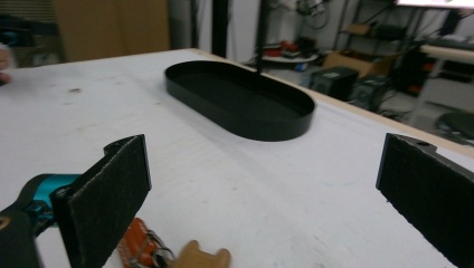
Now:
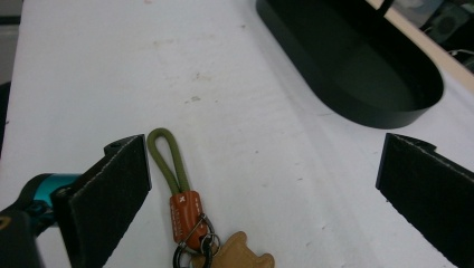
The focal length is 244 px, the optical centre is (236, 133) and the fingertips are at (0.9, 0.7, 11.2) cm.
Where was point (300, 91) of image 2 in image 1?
[216, 132]
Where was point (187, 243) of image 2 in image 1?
[139, 261]
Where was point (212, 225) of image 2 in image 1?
[162, 240]
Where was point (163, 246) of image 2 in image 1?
out of view
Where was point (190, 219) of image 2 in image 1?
[137, 242]
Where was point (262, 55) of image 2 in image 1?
[179, 117]
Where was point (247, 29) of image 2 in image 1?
[162, 104]
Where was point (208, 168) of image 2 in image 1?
[148, 203]
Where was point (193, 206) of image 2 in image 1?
[139, 229]
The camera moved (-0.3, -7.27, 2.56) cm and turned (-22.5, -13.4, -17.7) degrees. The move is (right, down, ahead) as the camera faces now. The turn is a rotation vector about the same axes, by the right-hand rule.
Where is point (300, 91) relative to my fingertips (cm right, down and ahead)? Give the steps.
Same point in image 1: (216, 132)
Lens distortion: small
With the camera's turn undone = (216, 132) rotated by (22.5, 13.4, 17.7) degrees = (291, 34)
Parallax in y = 34 - 91 = -57 px
Pixels from centre = 34 - 133 = -99 px
Depth = (focal length × move down - pixels from centre × move ahead) / parallax = (244 × (-7.27) - (-99) × 2.56) / (-57) = (-1773.88 - (-253.44)) / (-57) = -1520.44 / (-57) = 26.7 cm
Right of the camera = (x - centre x) × depth / focal length = (300 - 236) × 26.7 / 244 = 7.0 cm
Down from the camera = (y - centre y) × depth / focal length = (91 - 133) × 26.7 / 244 = -4.6 cm
From the fingertips = (right, down, depth) - fingertips = (7.0, -4.6, 26.7) - (0.9, 0.7, 11.2) = (6.1, -5.3, 15.5) cm
If I closed now, would that point be between the fingertips? no
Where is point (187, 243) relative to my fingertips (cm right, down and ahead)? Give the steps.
Same point in image 1: (139, 261)
Lens distortion: small
With the camera's turn undone = (139, 261) rotated by (22.5, 13.4, 17.7) degrees = (191, 131)
Parallax in y = 131 - 243 = -112 px
Pixels from centre = 131 - 133 = -2 px
Depth = (focal length × move down - pixels from centre × move ahead) / parallax = (244 × (-7.27) - (-2) × 2.56) / (-112) = (-1773.88 - (-5.12)) / (-112) = -1768.76 / (-112) = 15.8 cm
Right of the camera = (x - centre x) × depth / focal length = (187 - 236) × 15.8 / 244 = -3.2 cm
Down from the camera = (y - centre y) × depth / focal length = (243 - 133) × 15.8 / 244 = 7.1 cm
From the fingertips = (right, down, depth) - fingertips = (-3.2, 7.1, 15.8) - (0.9, 0.7, 11.2) = (-4.1, 6.4, 4.6) cm
If I closed now, would that point be between the fingertips? no
